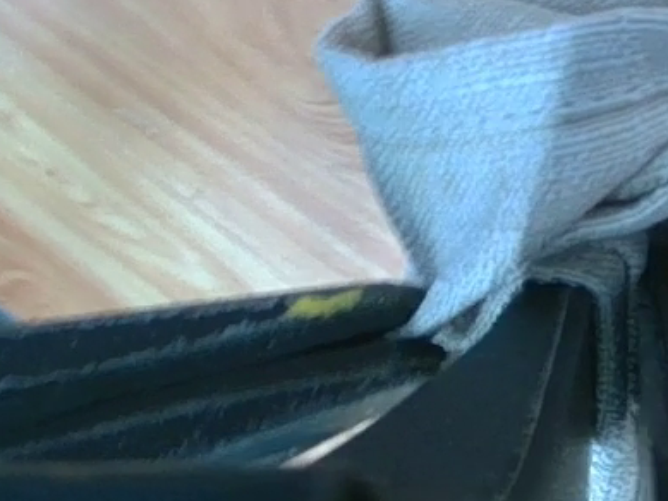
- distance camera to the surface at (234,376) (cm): 12.0
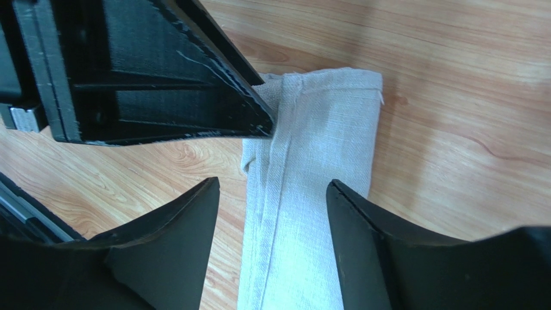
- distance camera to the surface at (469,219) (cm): 16.4
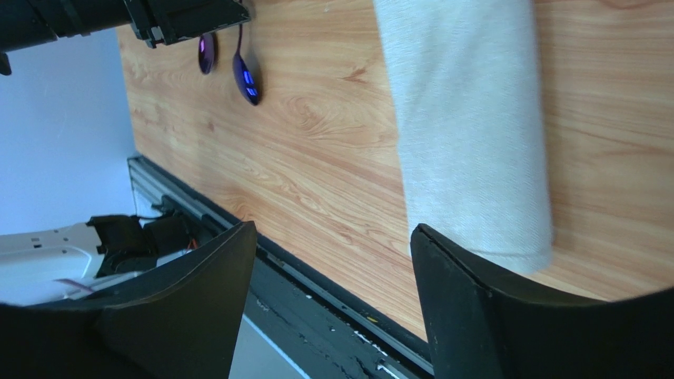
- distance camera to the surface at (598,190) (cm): 17.5
